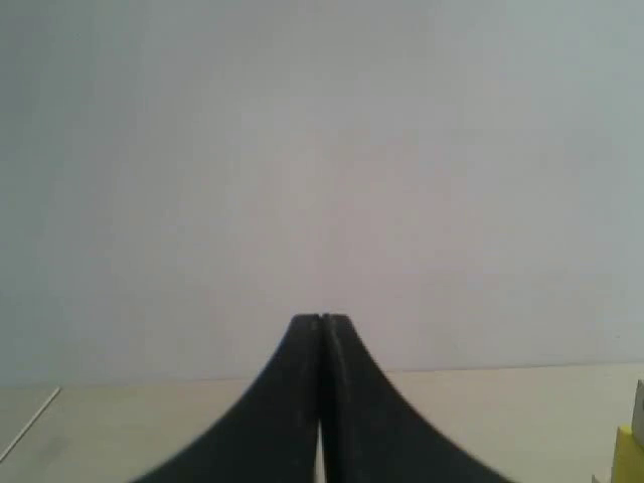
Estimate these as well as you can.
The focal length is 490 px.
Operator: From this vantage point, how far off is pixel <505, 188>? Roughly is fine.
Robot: 0.67 metres.
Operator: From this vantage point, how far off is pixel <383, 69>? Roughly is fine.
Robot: 0.62 metres.
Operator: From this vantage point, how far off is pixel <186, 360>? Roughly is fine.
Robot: 0.75 metres.
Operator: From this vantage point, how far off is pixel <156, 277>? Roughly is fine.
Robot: 0.71 metres.
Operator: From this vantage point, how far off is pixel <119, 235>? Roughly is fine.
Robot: 0.69 metres.
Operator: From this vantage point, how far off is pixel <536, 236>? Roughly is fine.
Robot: 0.70 metres.
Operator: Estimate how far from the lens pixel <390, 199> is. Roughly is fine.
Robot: 0.68 metres.
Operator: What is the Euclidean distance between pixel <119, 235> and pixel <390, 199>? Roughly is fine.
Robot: 0.38 metres.
